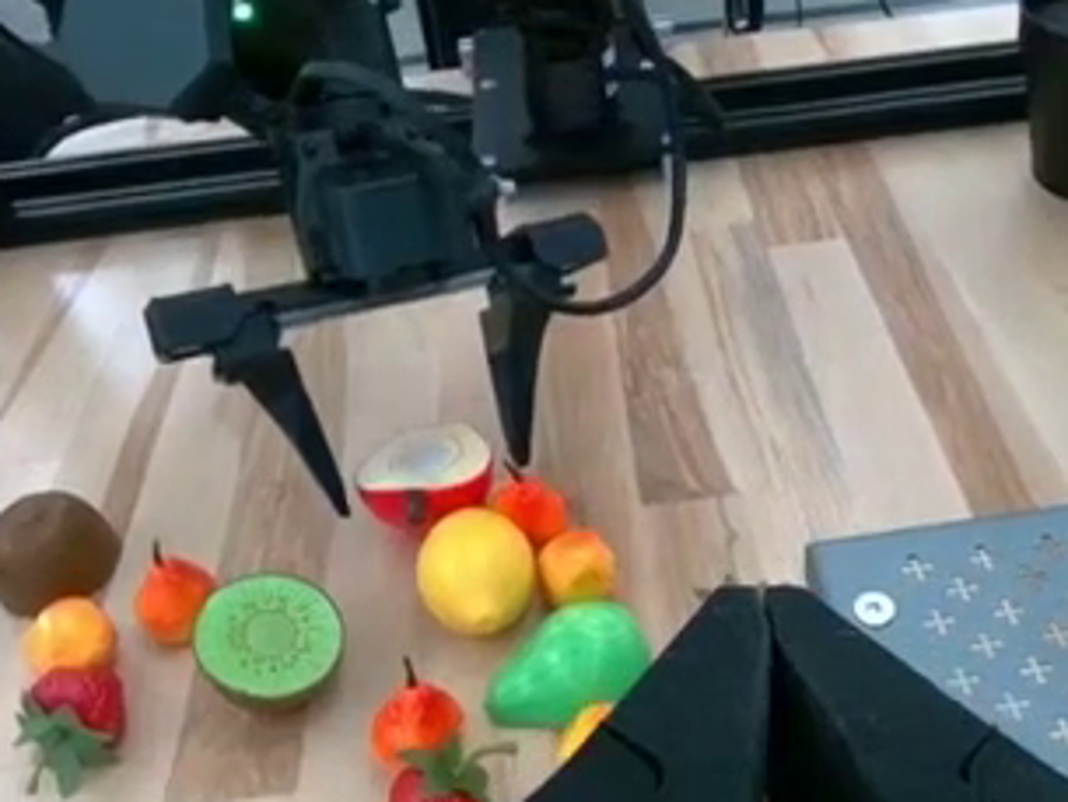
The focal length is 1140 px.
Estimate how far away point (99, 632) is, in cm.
41.9
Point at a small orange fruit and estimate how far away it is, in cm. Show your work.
Pixel: (68, 639)
Endpoints: (22, 640), (112, 629)
Size in pixels = √((112 − 22)² + (640 − 629)²) = 91 px
True size ≈ 3.1 cm
Distance = focal length × true size / size in pixels = 1140 × 3.1 / 91 = 38.8 cm
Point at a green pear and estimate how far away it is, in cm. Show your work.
Pixel: (572, 667)
Endpoints: (514, 727), (628, 613)
Size in pixels = √((628 − 514)² + (727 − 613)²) = 161 px
True size ≈ 5.6 cm
Distance = focal length × true size / size in pixels = 1140 × 5.6 / 161 = 39.7 cm
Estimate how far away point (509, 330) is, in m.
0.466
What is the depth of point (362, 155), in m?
0.418
